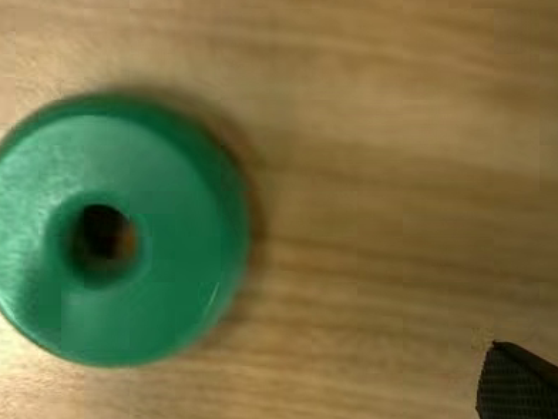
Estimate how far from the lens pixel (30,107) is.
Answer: 11.8 cm, roughly.
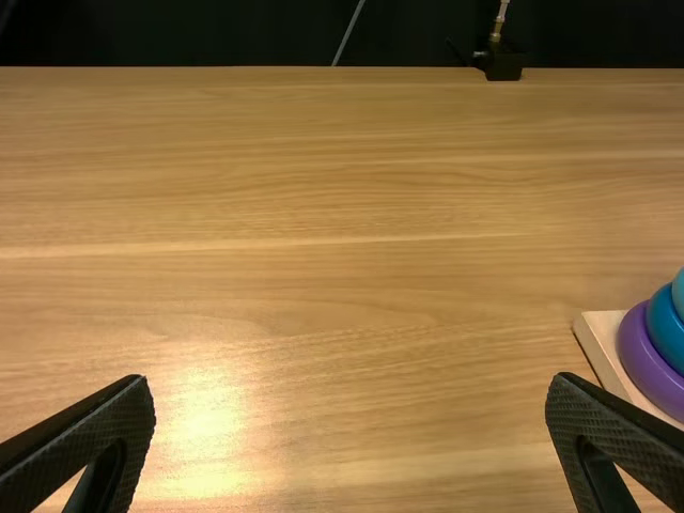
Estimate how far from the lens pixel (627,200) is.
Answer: 36.5 cm, roughly.
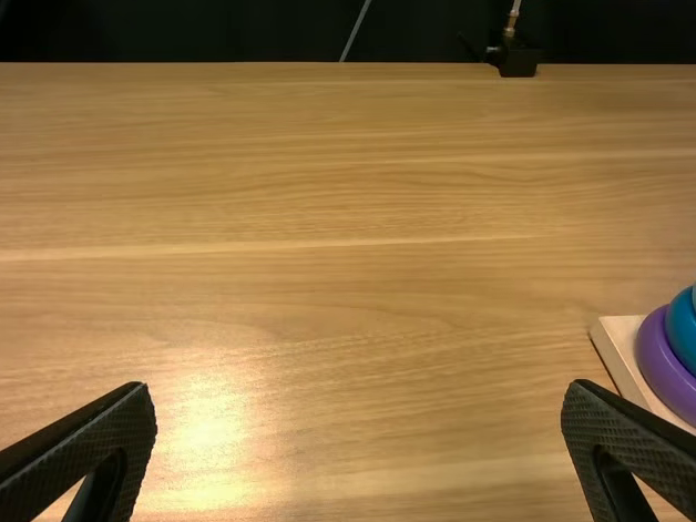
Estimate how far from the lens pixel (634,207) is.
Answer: 35.4 cm, roughly.
